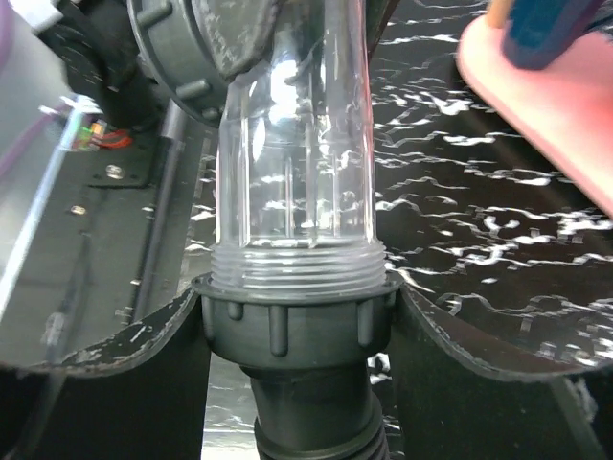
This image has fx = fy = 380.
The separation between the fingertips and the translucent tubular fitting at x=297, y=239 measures 55 mm.
